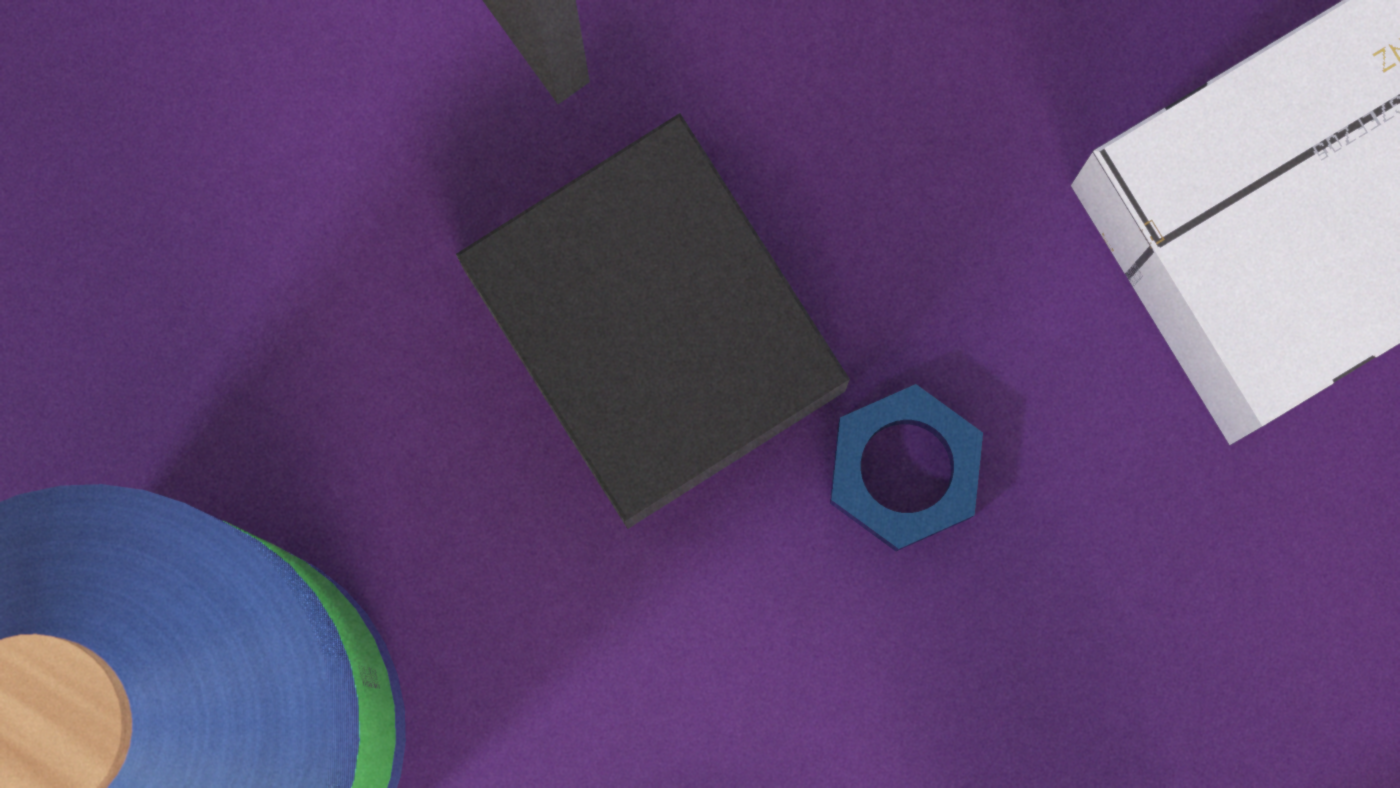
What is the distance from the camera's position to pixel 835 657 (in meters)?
1.162

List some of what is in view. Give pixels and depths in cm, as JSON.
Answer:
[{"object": "box", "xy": [653, 320], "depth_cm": 112.5}]

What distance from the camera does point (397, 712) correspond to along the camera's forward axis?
1133 mm

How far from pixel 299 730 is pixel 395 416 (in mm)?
252

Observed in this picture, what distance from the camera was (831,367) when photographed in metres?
1.125

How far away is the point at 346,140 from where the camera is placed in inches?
46.06

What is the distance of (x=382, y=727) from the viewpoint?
107.6cm

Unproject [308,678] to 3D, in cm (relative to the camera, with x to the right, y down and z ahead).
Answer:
(-7.0, 5.1, 92.4)

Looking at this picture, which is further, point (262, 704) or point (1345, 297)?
point (1345, 297)

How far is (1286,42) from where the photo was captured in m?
1.101

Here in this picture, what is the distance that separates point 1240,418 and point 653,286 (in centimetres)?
13.1

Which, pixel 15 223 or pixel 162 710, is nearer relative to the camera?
pixel 162 710

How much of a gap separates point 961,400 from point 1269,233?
0.099 m

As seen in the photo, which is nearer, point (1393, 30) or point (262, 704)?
point (262, 704)

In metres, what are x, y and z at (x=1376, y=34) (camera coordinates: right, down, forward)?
(0.145, -0.077, 1.101)

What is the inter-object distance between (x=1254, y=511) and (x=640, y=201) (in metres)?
0.159

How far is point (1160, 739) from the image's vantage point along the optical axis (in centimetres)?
116.0

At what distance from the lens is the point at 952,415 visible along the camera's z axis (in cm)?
114.8
